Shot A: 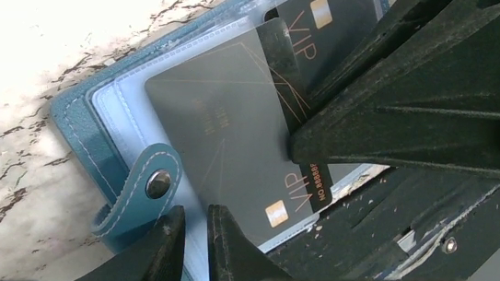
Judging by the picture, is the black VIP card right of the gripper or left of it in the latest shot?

Right.

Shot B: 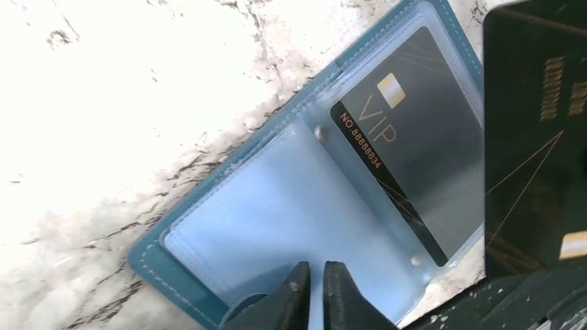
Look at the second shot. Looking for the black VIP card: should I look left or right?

Right.

